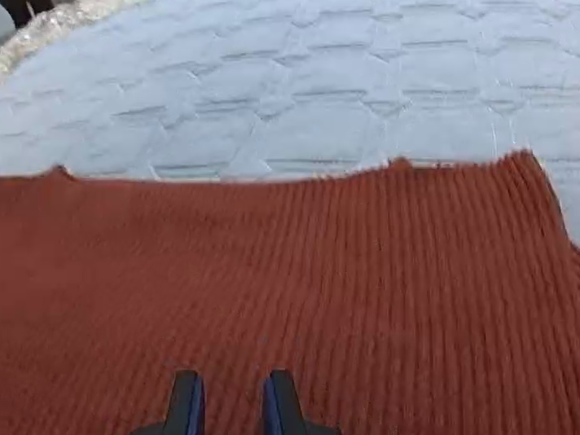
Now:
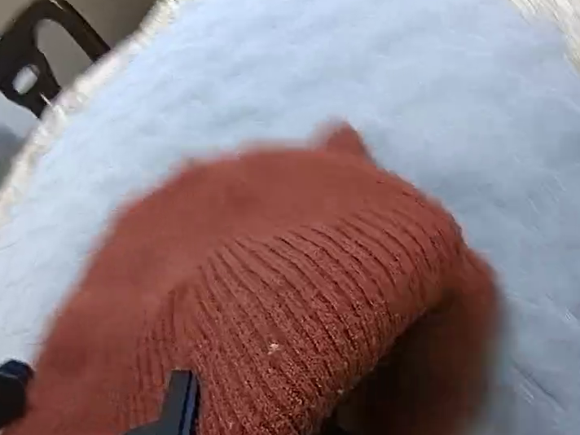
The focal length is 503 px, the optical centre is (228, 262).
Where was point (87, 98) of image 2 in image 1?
[95, 17]
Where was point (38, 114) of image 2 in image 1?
[19, 20]
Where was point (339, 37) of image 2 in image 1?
[470, 61]
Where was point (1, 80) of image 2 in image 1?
out of view
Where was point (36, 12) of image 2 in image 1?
out of view
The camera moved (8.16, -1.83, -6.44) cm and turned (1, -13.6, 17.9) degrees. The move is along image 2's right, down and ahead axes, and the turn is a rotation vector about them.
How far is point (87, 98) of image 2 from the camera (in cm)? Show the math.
In image 1: (95, 17)
Lens distortion: too large to triangulate
Depth ≈ 61.5 cm
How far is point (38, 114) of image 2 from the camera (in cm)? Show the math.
In image 1: (19, 20)
Lens distortion: too large to triangulate
Depth ≈ 101.2 cm
